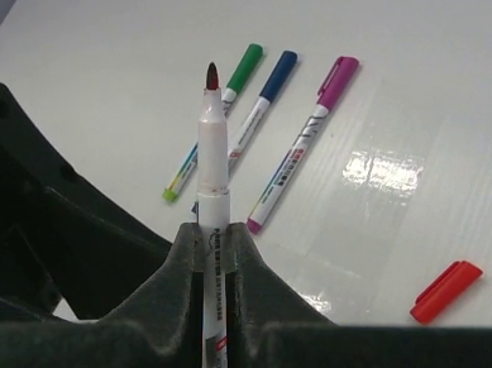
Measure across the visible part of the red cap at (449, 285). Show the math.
Actual size ≈ 4.0 cm
Opposite edges: (414, 318), (472, 265)
Size in the image = √((472 − 414)² + (318 − 265)²) = 79 px
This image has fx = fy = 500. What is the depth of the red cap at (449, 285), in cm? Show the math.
Distance from the camera = focal length × actual size / size in the image = 500 × 4.0 / 79 = 25.3 cm
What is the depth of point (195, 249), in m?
0.12
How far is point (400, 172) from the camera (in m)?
0.30
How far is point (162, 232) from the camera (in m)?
0.38
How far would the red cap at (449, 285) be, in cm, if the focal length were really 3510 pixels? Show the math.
Distance from the camera = focal length × actual size / size in the image = 3510 × 4.0 / 79 = 177.7 cm
